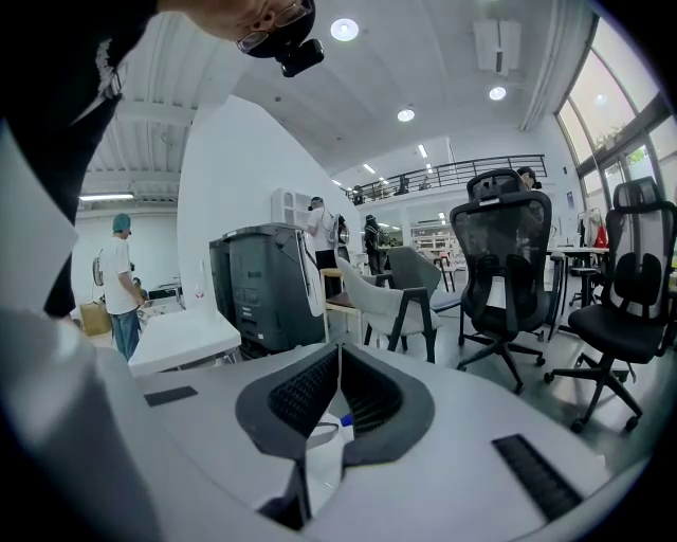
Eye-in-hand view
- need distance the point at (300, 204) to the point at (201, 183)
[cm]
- ~173.8 cm
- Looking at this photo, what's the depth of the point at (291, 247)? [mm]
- ~1141 mm
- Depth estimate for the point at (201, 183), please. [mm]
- ~997 mm
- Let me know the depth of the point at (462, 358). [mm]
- ~873 mm
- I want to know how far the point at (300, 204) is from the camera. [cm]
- ~262.4 cm
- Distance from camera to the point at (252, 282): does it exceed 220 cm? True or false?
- false
